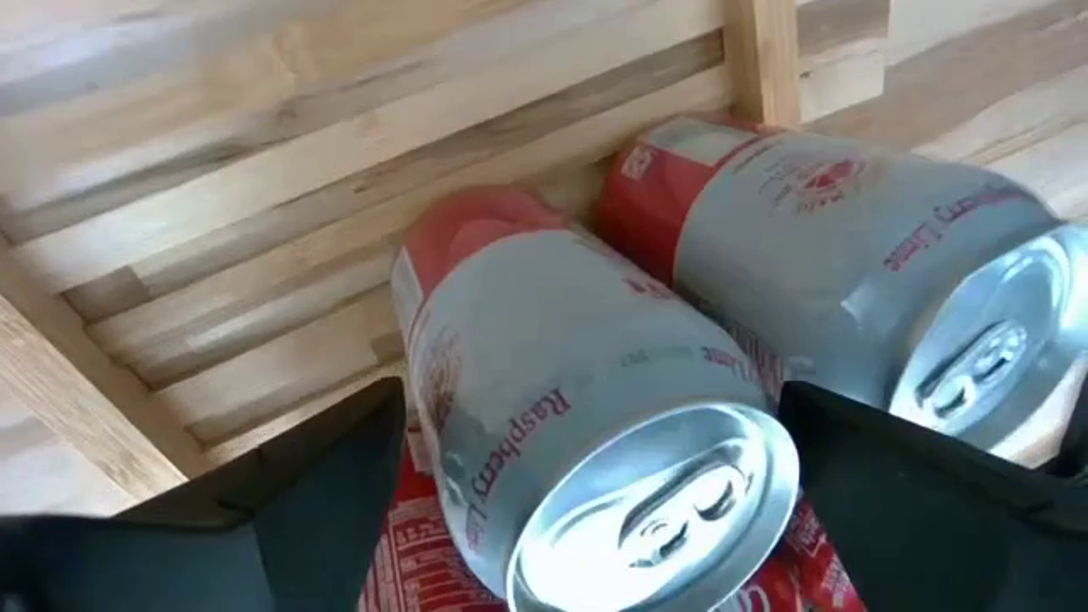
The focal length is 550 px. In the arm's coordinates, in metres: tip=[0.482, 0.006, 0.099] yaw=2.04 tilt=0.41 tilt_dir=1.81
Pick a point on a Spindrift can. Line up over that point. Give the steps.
Spindrift can: pixel (614, 456)
Spot straight below the gripper: (607, 398)
Offset right in the image ≈ -0.012 m
Offset up in the image ≈ 0.009 m (as if seen from straight overhead; perspective puts the point's pixel below the landing spot)
Image right, in the arm's axes = (cos(yaw), sin(yaw)) = (cos(2.04), sin(2.04)) = (-0.452, 0.892)
Image up, in the arm's axes = (-sin(yaw), cos(yaw)) = (-0.892, -0.452)
Move = offset right · image right + offset up · image up = -0.012 · (-0.452, 0.892) + 0.009 · (-0.892, -0.452) = (-0.003, -0.015) m
Goal = tip + move = (0.482, 0.006) + (-0.003, -0.015) = (0.479, -0.009) m
Distance to move = √((-0.003)² + (-0.015)²) = 0.015 m
Lined up before moving (within 0.02 m)? 0.015 < 0.02, so yes
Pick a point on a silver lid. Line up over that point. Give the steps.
Silver lid: pixel (655, 527)
Spot straight below the gripper: (607, 398)
Offset right in the image ≈ -0.003 m
Offset up in the image ≈ -0.010 m
Image right, in the arm's axes = (cos(yaw), sin(yaw)) = (cos(2.04), sin(2.04)) = (-0.452, 0.892)
Image up, in the arm's axes = (-sin(yaw), cos(yaw)) = (-0.892, -0.452)
Move = offset right · image right + offset up · image up = -0.003 · (-0.452, 0.892) + (-0.010) · (-0.892, -0.452) = (0.010, 0.002) m
Goal = tip + move = (0.482, 0.006) + (0.010, 0.002) = (0.492, 0.008) m
Distance to move = √(0.010² + 0.002²) = 0.010 m
Lined up before moving (within 0.02 m)? 0.010 < 0.02, so yes
